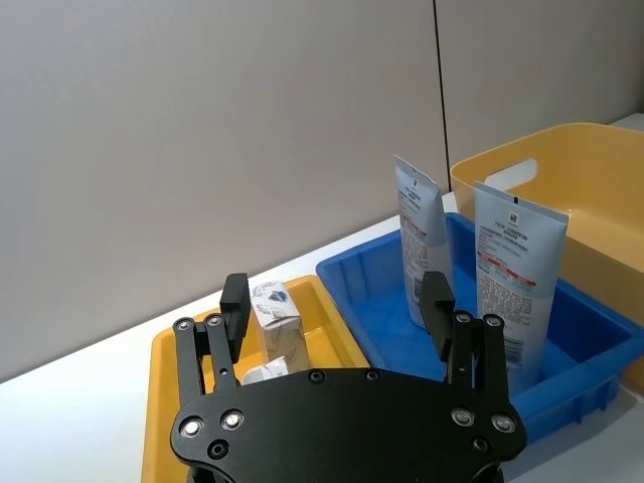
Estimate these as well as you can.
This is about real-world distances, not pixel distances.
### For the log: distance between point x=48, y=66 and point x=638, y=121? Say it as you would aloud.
nine hundred seven millimetres

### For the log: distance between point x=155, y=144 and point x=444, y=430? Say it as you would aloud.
four hundred two millimetres

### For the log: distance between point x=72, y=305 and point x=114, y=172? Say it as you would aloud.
one hundred seventy millimetres

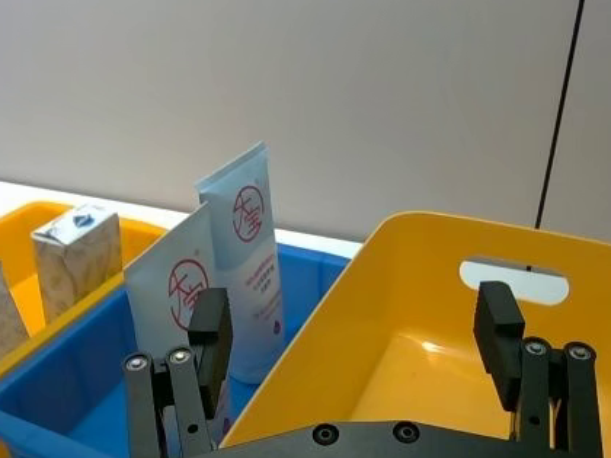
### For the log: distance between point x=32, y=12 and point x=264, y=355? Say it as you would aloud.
four hundred fifty-eight millimetres

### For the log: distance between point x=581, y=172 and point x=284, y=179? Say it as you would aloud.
two hundred ninety millimetres

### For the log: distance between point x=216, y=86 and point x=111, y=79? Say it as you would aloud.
one hundred twenty-nine millimetres

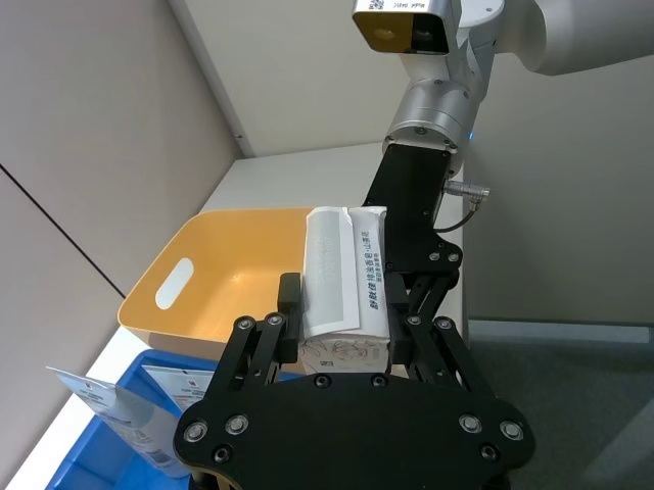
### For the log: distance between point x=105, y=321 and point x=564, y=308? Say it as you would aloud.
one thousand one hundred twelve millimetres

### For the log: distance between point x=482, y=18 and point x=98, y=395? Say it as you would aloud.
three hundred ninety-seven millimetres

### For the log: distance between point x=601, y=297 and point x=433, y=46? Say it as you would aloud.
one thousand eighty-seven millimetres

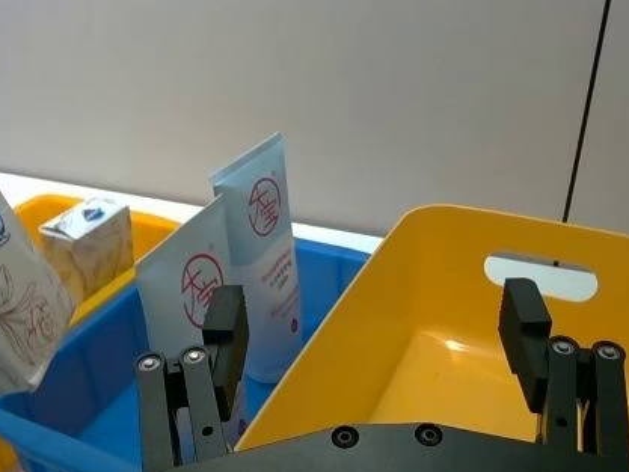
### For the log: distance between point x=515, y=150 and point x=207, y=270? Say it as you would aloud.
three hundred sixteen millimetres

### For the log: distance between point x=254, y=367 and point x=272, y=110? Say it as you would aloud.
two hundred sixty-nine millimetres

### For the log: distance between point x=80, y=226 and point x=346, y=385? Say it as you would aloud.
two hundred thirty-seven millimetres

